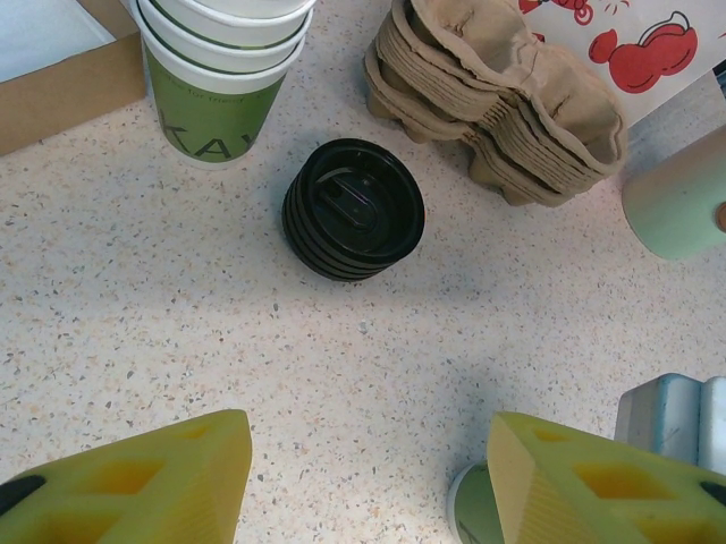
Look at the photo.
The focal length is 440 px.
How far is the cup at <212, 112> from the end effector fingertips?
[A] 21.4 centimetres
[B] 33.3 centimetres
[C] 13.8 centimetres
[D] 51.7 centimetres
Answer: [A]
How far is the white paper at <43, 33> from the end effector fingertips?
[A] 10.2 centimetres
[B] 15.2 centimetres
[C] 22.7 centimetres
[D] 33.8 centimetres
Answer: [D]
